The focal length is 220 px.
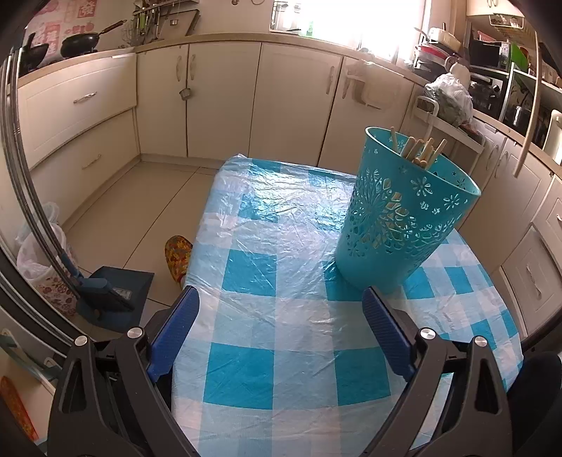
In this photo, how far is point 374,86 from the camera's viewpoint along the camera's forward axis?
674 millimetres

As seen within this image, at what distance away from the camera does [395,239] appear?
0.170 meters

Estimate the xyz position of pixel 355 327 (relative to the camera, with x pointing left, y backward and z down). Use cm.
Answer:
(-7.9, -19.6, 10.2)

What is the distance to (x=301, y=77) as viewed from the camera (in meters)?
0.804

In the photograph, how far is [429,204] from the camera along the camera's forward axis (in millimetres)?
135

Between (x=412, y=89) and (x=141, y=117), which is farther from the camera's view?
(x=141, y=117)

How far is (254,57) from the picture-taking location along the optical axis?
0.754 m

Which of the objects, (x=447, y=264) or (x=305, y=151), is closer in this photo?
(x=447, y=264)

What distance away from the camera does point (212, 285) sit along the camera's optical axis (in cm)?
20.8

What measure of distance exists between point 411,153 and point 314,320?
0.562 feet

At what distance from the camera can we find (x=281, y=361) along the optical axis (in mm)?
162

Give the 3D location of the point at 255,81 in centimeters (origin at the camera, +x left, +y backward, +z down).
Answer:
(11.1, -83.7, -68.7)

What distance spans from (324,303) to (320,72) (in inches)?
38.18

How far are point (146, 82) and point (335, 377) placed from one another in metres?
1.380

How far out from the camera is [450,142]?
825mm

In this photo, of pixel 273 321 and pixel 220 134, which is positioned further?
pixel 220 134

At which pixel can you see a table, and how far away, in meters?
[281, 358], 0.165 meters

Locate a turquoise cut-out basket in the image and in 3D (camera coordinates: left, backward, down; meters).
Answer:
[397, 225], at (-0.099, -0.162, -0.003)

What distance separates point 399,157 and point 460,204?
0.216 feet
